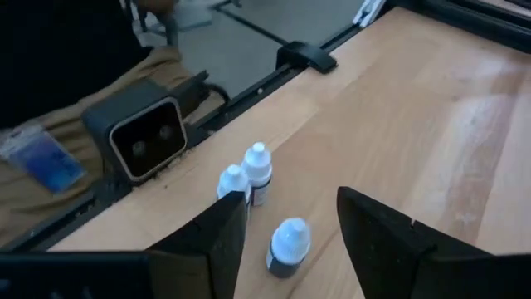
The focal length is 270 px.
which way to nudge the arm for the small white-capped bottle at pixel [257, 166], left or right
Relative to my fingers, the small white-capped bottle at pixel [257, 166] is on my left.
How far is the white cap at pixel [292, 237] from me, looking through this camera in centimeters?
The camera is separated from the white cap at pixel [292, 237] by 11.8 cm.
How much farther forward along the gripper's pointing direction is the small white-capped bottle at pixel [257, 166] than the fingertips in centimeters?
Depth-wise, along the approach, the small white-capped bottle at pixel [257, 166] lies in front of the fingers by 3.3 cm.
